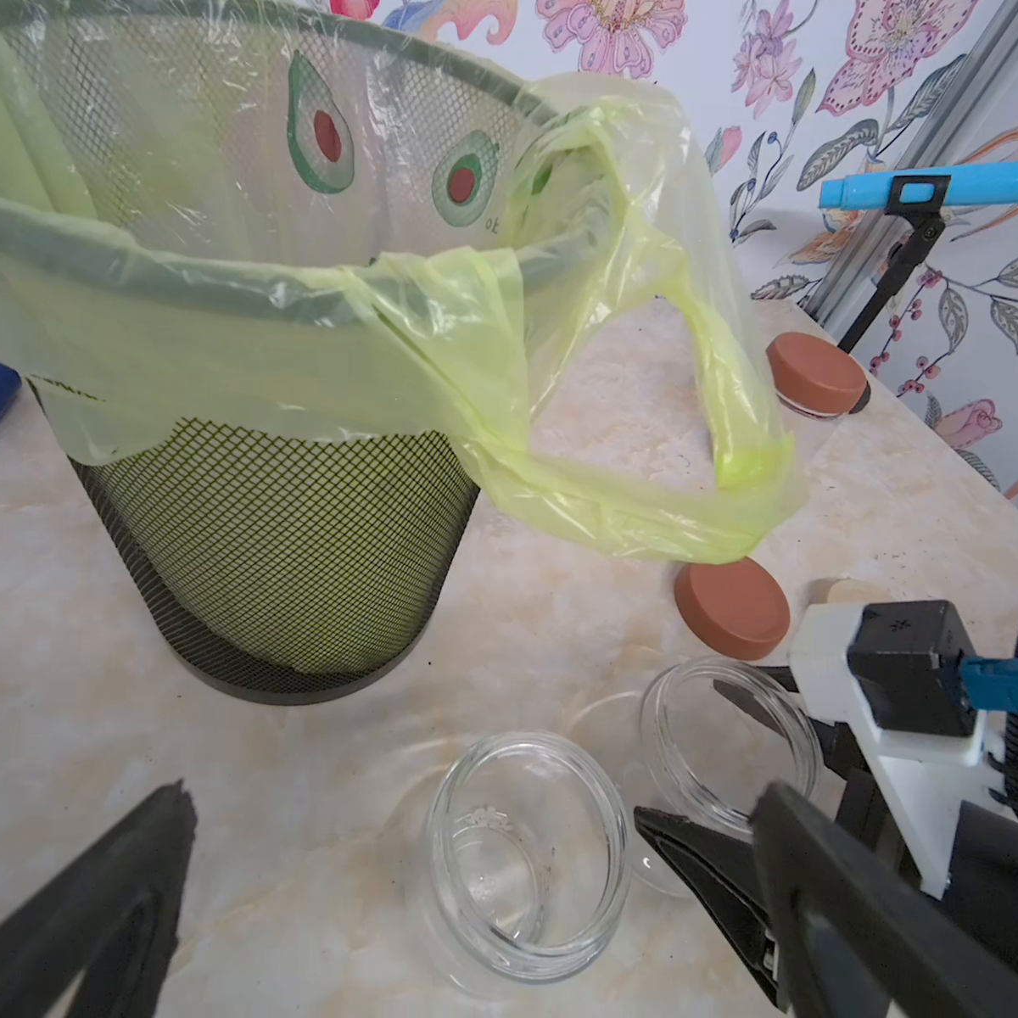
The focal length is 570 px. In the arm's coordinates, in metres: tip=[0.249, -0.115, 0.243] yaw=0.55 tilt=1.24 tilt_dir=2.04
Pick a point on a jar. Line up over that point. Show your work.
Jar: at (520, 881)
Spot straight below the gripper: (373, 984)
Offset right in the image ≈ 0.073 m
Offset up in the image ≈ 0.040 m
Image right, in the arm's axes = (cos(yaw), sin(yaw)) = (cos(0.55), sin(0.55)) = (0.853, 0.523)
Image up, in the arm's axes = (-sin(yaw), cos(yaw)) = (-0.523, 0.853)
Move = offset right · image right + offset up · image up = 0.073 · (0.853, 0.523) + 0.040 · (-0.523, 0.853) = (0.041, 0.072) m
Target = tip + move = (0.249, -0.115) + (0.041, 0.072) = (0.290, -0.043) m
Distance to move = √(0.041² + 0.072²) = 0.083 m
Lined up to begin with (within 0.02 m)? 0.083 ≥ 0.02, so no
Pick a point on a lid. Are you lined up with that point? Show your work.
Lid: at (729, 599)
Spot straight below the gripper: (373, 984)
Offset right in the image ≈ 0.239 m
Offset up in the image ≈ 0.211 m
Image right, in the arm's axes = (cos(yaw), sin(yaw)) = (cos(0.55), sin(0.55)) = (0.853, 0.523)
Image up, in the arm's axes = (-sin(yaw), cos(yaw)) = (-0.523, 0.853)
Move = offset right · image right + offset up · image up = 0.239 · (0.853, 0.523) + 0.211 · (-0.523, 0.853) = (0.094, 0.305) m
Target = tip + move = (0.249, -0.115) + (0.094, 0.305) = (0.343, 0.190) m
Distance to move = √(0.094² + 0.305²) = 0.319 m
Lined up (within 0.02 m)? 0.319 ≥ 0.02, so no
